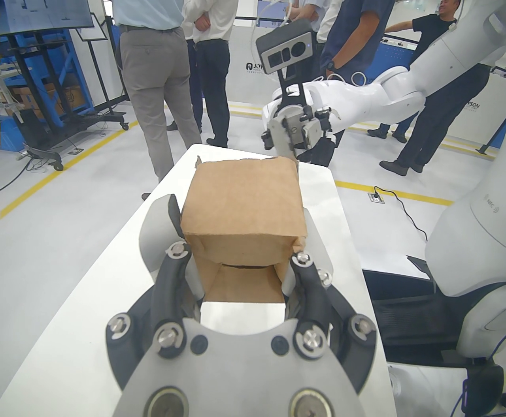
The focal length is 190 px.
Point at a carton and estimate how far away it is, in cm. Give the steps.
Position in the image: (243, 206)
Edge pixels: (185, 235), (306, 227)
Span in the image = sqrt((306 - 185)^2 + (235 - 227)^2) = 121 px
Physical span: about 6.3 cm
Depth = focal length * physical span / span in the image = 190 * 6.3 / 121 = 9.9 cm
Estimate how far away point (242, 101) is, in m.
2.96
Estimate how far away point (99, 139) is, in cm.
210.1
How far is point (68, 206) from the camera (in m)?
1.32
